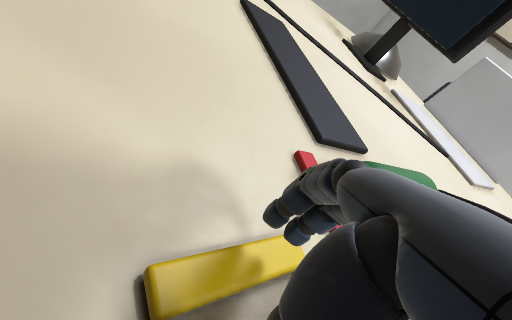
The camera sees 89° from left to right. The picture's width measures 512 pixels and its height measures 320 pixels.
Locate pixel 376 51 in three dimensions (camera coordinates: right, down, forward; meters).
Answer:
(0.556, -0.501, 1.197)

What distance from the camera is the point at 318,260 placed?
0.235 ft

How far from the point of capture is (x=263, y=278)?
183 mm

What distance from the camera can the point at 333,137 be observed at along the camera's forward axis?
408mm

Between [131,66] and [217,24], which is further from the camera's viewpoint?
[217,24]

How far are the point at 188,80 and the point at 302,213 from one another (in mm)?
216

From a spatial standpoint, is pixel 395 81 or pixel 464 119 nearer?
pixel 464 119

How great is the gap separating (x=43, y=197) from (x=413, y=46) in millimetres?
3984

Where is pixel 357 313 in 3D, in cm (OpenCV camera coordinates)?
(2.4, 3.7, 6.2)

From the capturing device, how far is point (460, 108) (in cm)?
119.4

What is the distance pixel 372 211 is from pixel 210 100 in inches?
10.08

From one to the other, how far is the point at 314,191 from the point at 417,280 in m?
0.083

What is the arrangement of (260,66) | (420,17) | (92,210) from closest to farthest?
(92,210), (260,66), (420,17)

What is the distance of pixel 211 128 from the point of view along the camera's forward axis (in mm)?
271

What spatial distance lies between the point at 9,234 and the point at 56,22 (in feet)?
0.666

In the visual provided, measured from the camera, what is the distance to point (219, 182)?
23.1 cm

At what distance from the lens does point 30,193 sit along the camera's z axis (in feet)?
0.474

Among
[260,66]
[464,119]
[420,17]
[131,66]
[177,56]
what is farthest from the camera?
[464,119]

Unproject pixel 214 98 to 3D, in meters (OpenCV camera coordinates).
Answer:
(-0.049, -0.073, 0.309)

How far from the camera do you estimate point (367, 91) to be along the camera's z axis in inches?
34.09

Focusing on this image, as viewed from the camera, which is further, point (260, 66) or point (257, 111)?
point (260, 66)

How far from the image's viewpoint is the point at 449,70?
9.508 ft

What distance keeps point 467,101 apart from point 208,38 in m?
1.294
